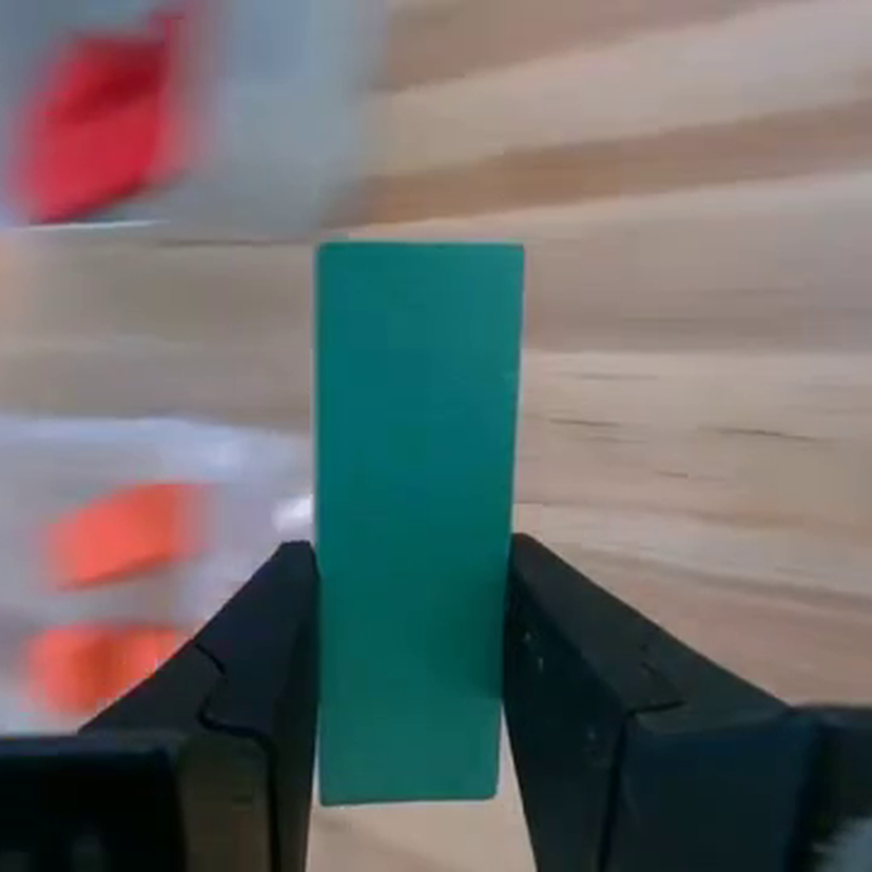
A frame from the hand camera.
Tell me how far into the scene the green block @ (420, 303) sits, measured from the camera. About 9.2 cm.
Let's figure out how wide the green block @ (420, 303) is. Roughly 2.3 cm.
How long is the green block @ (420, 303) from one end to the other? Best guess, 6.9 cm.
